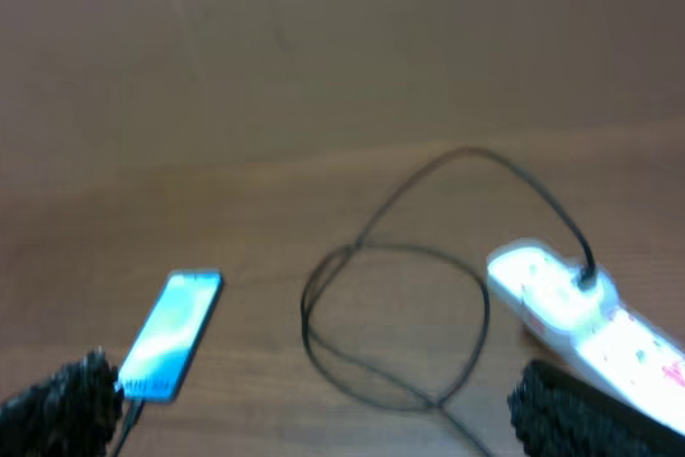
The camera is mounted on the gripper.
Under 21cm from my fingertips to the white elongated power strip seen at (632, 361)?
No
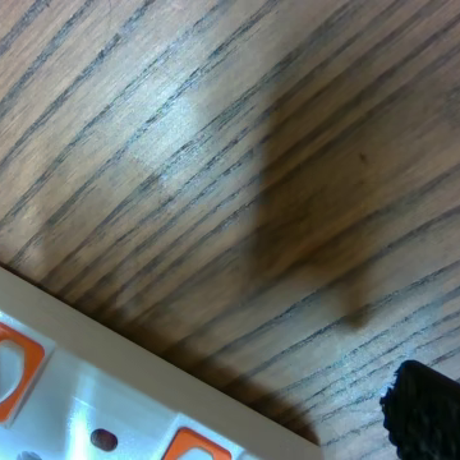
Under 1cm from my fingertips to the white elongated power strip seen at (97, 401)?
No
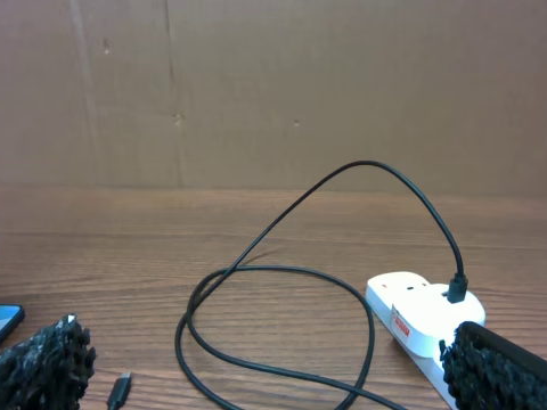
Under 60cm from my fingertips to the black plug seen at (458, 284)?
Yes
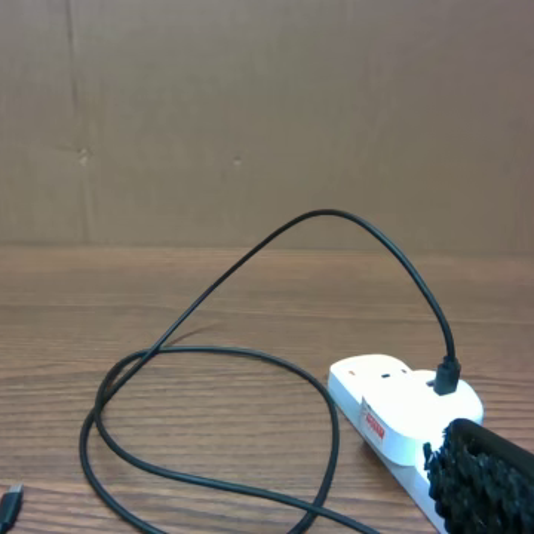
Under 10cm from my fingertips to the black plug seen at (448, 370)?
No
